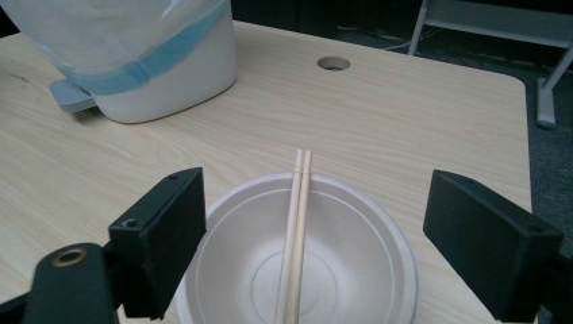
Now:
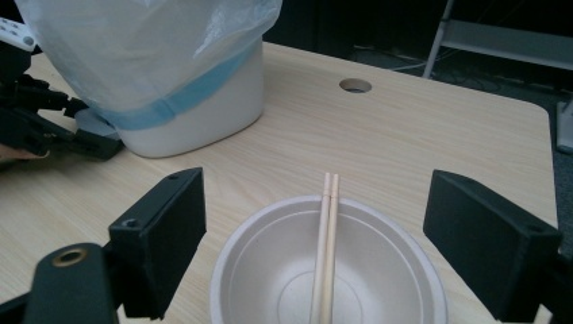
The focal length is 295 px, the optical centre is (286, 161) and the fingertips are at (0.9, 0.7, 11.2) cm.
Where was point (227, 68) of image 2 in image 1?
[197, 30]
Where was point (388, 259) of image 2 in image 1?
[361, 234]
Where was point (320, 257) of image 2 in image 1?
[290, 237]
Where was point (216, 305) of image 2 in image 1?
[182, 288]
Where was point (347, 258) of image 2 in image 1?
[322, 235]
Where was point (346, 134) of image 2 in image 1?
[323, 112]
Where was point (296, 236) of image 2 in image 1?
[269, 215]
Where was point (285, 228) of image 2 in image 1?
[256, 208]
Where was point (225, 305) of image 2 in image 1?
[191, 288]
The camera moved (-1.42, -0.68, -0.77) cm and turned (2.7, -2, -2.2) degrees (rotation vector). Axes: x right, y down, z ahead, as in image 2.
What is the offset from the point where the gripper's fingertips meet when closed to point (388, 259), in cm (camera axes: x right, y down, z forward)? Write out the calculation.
In image 1: (361, 234)
Lens distortion: small
Corrected for the turn = (361, 234) rotated by (-2.7, 2, 2.2) degrees = (370, 253)
Disparity in x = 370 - 388 = -18 px
Pixels from centre = 370 - 286 = 84 px
Depth = (focal length * move right - pixels from centre * move ahead) / disparity = (295 * (-1.42) - 84 * (-0.77)) / (-18) = (-418.9 - (-64.68)) / (-18) = -354.22 / (-18) = 19.7 cm
Right of the camera = (x - centre x) * depth / focal length = (388 - 286) * 19.7 / 295 = 6.8 cm
Down from the camera = (y - centre y) * depth / focal length = (259 - 161) * 19.7 / 295 = 6.5 cm
From the fingertips = (right, down, depth) - fingertips = (6.8, 6.5, 19.7) - (0.9, 0.7, 11.2) = (5.9, 5.8, 8.5) cm
If I closed now, would that point be between the fingertips? no
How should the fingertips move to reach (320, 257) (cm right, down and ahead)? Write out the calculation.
In image 1: (290, 237)
Lens distortion: small
Corrected for the turn = (290, 237) rotated by (-2.7, 2, 2.2) degrees = (297, 252)
Disparity in x = 297 - 320 = -23 px
Pixels from centre = 297 - 286 = 11 px
Depth = (focal length * move right - pixels from centre * move ahead) / disparity = (295 * (-1.42) - 11 * (-0.77)) / (-23) = (-418.9 - (-8.47)) / (-23) = -410.43 / (-23) = 17.8 cm
Right of the camera = (x - centre x) * depth / focal length = (320 - 286) * 17.8 / 295 = 2.1 cm
Down from the camera = (y - centre y) * depth / focal length = (257 - 161) * 17.8 / 295 = 5.8 cm
From the fingertips = (right, down, depth) - fingertips = (2.1, 5.8, 17.8) - (0.9, 0.7, 11.2) = (1.2, 5.1, 6.6) cm
If I closed now, would that point be between the fingertips? no
